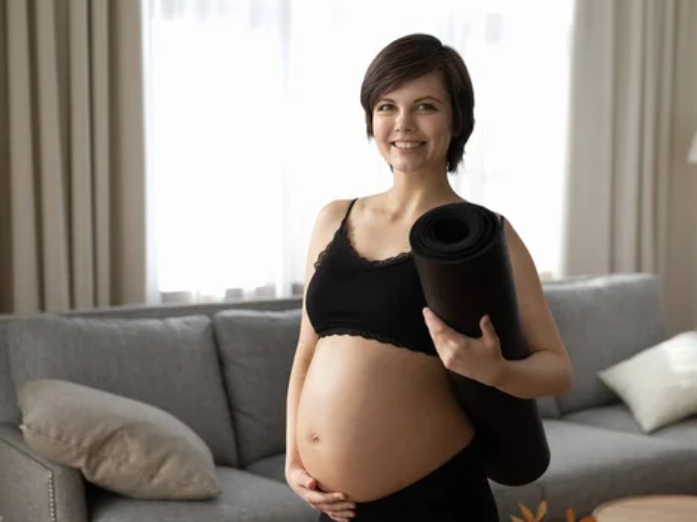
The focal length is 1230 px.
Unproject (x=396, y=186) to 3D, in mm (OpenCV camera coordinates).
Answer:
(67, -103, 1700)

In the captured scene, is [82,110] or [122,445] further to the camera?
[82,110]

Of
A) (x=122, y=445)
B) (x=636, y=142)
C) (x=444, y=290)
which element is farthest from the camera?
(x=636, y=142)

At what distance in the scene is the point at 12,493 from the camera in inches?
123

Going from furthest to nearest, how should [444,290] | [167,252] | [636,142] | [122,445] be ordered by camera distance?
[636,142], [167,252], [122,445], [444,290]

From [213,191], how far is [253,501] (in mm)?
1547

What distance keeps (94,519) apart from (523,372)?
5.68 feet

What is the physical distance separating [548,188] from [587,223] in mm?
254

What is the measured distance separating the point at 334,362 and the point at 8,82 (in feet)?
8.27

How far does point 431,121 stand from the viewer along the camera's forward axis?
1630mm

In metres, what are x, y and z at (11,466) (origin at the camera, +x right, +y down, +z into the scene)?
(-0.85, 0.52, 3.11)

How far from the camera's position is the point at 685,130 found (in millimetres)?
5651

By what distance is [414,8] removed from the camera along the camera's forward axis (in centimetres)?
478

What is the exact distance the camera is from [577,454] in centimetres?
372

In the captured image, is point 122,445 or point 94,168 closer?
point 122,445

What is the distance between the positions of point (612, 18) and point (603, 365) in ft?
5.38

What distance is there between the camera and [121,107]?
4.06m

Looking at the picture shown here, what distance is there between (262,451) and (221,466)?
0.14 metres

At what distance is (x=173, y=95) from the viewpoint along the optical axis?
13.9 ft

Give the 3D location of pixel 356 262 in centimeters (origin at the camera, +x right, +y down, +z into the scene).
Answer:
(1, 0, 166)

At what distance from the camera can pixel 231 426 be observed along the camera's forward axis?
11.8ft

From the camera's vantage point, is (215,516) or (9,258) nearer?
(215,516)

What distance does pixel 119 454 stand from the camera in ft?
9.63
